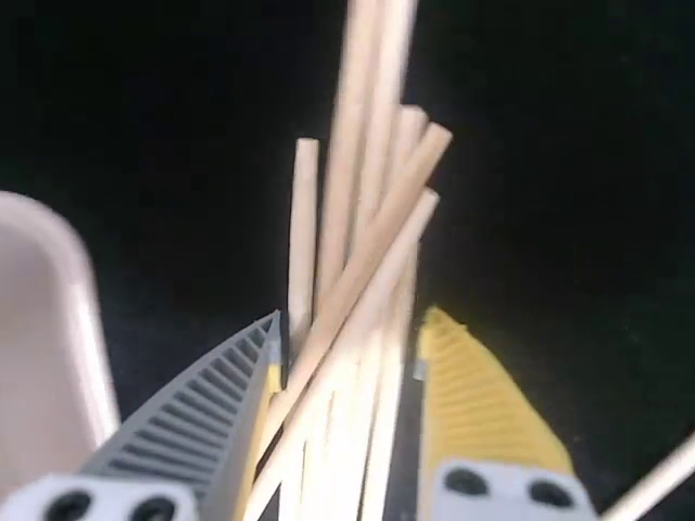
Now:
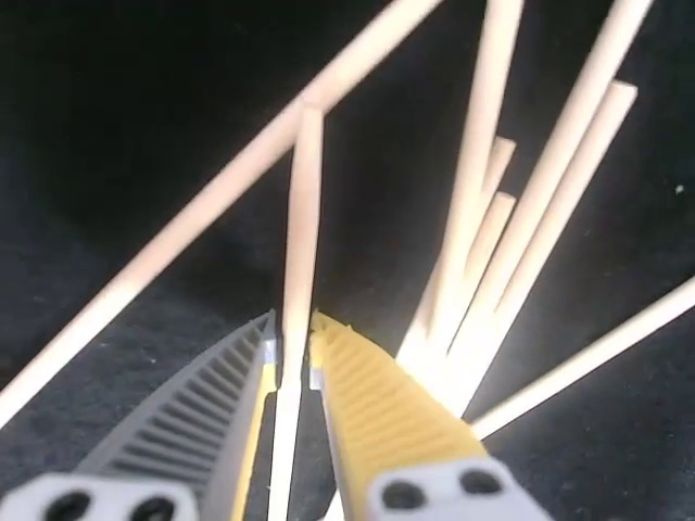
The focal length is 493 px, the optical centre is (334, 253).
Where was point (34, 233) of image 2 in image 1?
hidden
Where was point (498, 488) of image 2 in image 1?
on the gripper
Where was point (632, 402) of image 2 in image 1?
out of view
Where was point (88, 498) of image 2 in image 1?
on the gripper
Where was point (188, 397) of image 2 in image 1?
on the gripper
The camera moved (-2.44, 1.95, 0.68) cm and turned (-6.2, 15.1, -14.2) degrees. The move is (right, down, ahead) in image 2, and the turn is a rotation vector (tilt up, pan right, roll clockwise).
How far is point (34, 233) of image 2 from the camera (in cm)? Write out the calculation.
Same point in image 1: hidden, so can't triangulate
Estimated depth: about 11.1 cm
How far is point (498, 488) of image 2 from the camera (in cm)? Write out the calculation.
Same point in image 1: it moves with the camera, so can't triangulate
Estimated depth: about 7.4 cm
